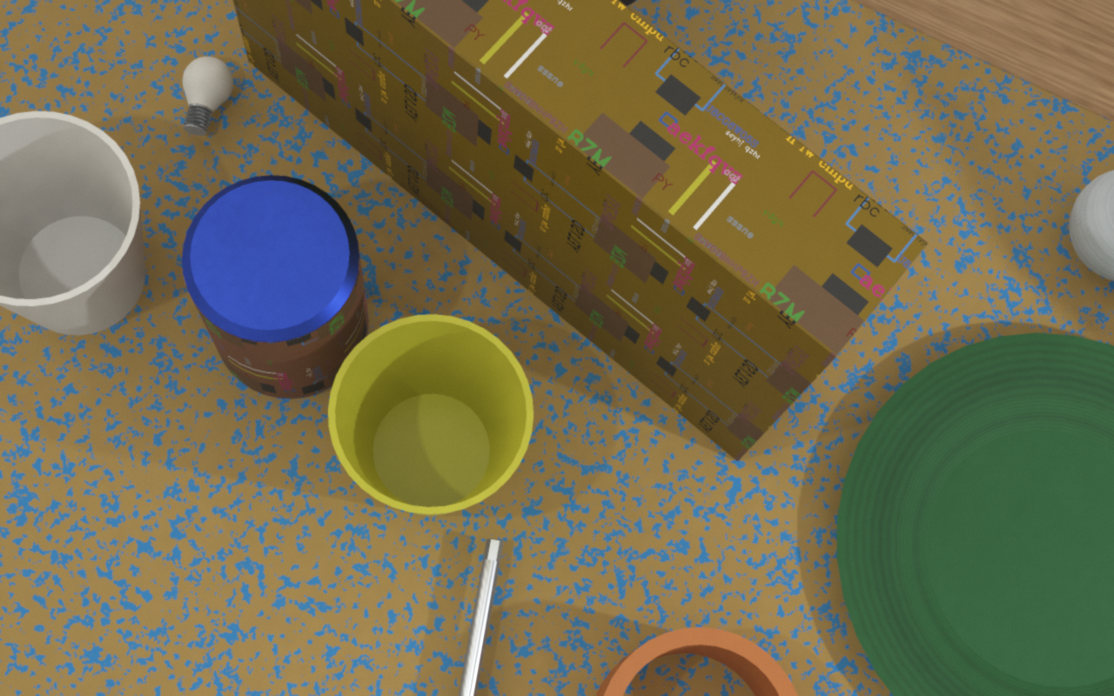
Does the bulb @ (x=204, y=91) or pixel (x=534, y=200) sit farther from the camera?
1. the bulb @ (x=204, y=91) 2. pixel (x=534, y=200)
1
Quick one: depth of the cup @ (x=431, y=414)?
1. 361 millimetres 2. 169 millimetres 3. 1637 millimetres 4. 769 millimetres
4
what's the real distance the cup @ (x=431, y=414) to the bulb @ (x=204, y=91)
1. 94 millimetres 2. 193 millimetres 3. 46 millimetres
2
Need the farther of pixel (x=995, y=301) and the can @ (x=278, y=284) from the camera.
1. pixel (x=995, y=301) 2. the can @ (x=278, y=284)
1
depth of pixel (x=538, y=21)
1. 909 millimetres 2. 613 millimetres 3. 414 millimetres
2
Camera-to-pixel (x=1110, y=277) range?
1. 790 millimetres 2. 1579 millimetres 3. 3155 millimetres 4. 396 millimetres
1
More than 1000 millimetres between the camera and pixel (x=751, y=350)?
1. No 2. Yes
1
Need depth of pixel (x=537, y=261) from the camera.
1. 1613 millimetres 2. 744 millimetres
2
